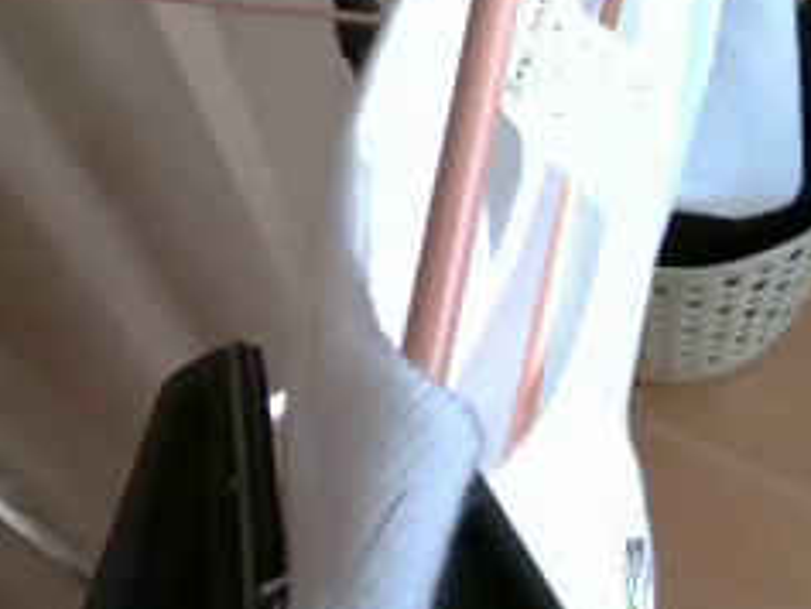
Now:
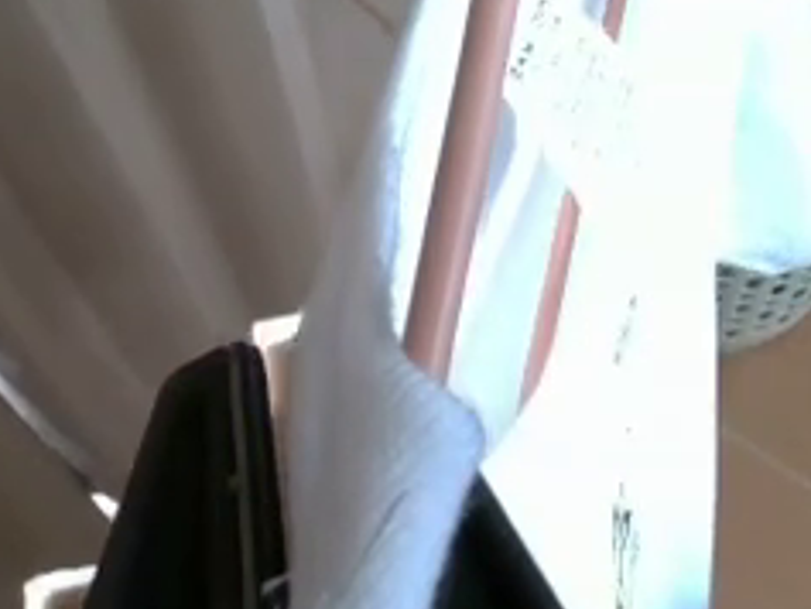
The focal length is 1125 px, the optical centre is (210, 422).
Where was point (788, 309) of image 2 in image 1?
[763, 330]
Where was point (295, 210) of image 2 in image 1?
[266, 296]
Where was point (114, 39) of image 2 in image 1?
[65, 162]
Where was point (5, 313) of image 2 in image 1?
out of view
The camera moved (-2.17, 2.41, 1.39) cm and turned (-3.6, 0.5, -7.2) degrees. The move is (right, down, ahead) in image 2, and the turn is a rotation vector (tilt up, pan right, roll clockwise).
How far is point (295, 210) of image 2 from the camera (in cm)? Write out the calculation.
Match in image 1: (266, 296)
Lens distortion: small
Corrected for the turn = (266, 296) rotated by (3.6, -0.5, 7.2) degrees = (277, 232)
Disparity in y = 232 - 210 = 22 px
Pixels from centre = 232 - 422 = -190 px
Depth = (focal length * move down - pixels from centre * move ahead) / disparity = (1125 * 2.41 - (-190) * 1.39) / 22 = (2711.25 - (-264.1)) / 22 = 2975.35 / 22 = 135.2 cm
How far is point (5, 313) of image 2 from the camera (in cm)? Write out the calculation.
Match in image 1: out of view, so can't triangulate
Depth ~ 103.6 cm
